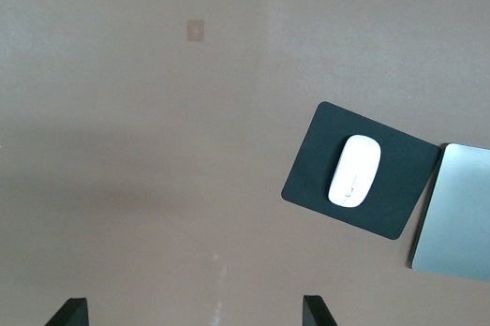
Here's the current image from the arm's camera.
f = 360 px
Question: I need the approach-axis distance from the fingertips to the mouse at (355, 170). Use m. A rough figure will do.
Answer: 0.38

